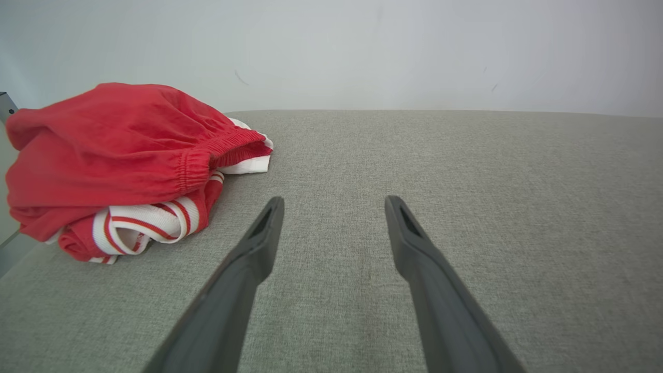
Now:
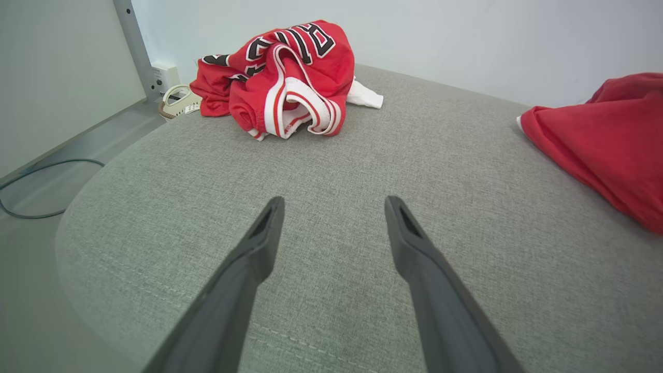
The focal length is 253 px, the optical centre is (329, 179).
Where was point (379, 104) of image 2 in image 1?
[264, 167]
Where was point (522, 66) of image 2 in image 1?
[428, 70]
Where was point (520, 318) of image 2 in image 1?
out of view
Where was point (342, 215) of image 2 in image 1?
hidden
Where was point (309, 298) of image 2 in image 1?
out of view
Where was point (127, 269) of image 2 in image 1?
out of view
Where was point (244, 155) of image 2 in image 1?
[90, 292]
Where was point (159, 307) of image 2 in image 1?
out of view
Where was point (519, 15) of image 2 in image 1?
[408, 23]
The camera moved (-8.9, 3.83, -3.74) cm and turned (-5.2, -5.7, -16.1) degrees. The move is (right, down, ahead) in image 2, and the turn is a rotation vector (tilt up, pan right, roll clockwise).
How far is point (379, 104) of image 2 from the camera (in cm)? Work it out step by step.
In image 1: (264, 167)
Lens distortion: small
Without the rotation = (264, 167) rotated by (5.2, 5.7, 16.1) degrees = (298, 131)
Parallax in x = 298 - 379 = -81 px
Pixels from centre = 298 - 329 = -31 px
Depth = (focal length × move right - pixels from centre × move ahead) / parallax = (253 × (-8.9) - (-31) × (-3.74)) / (-81) = (-2251.7 - 115.94) / (-81) = -2367.64 / (-81) = 29.2 cm
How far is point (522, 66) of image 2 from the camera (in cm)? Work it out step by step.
In image 1: (428, 70)
Lens distortion: too large to triangulate
Depth ≈ 51.1 cm
